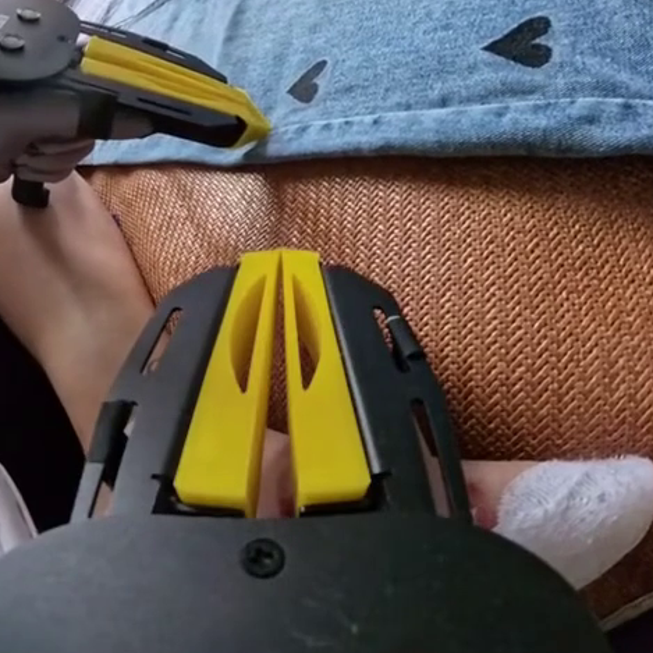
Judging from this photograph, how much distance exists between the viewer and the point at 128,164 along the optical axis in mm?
385

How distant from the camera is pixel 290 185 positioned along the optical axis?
0.255 m

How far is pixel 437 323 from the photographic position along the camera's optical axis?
18.1cm

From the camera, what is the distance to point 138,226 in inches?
13.63

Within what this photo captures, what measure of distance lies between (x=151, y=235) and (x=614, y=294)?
1.133 ft

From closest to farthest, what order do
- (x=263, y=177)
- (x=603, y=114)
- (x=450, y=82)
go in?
(x=603, y=114)
(x=450, y=82)
(x=263, y=177)

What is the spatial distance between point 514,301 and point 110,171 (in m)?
0.455

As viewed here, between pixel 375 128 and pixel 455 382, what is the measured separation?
0.148 m

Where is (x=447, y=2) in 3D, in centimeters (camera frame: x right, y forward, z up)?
(8.3, 19.1, 20.2)

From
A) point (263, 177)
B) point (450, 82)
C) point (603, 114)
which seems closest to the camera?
point (603, 114)

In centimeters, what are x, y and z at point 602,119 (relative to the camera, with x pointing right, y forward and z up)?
(12.5, 13.5, 8.6)

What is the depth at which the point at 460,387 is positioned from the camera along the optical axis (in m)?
0.171

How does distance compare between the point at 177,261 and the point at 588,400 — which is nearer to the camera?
the point at 588,400

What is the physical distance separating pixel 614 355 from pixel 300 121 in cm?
23.7

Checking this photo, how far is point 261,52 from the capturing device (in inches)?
11.55

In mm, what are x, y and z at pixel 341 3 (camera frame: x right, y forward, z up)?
(17, 247, 254)

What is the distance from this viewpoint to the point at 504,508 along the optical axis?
4.66 inches

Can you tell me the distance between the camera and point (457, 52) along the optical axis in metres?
0.185

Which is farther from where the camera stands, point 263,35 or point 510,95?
point 263,35

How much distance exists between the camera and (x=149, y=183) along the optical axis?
0.354 m

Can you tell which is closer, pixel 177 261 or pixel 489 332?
pixel 489 332

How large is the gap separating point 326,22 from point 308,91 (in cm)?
7.0

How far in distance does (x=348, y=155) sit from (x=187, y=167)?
17.8 cm
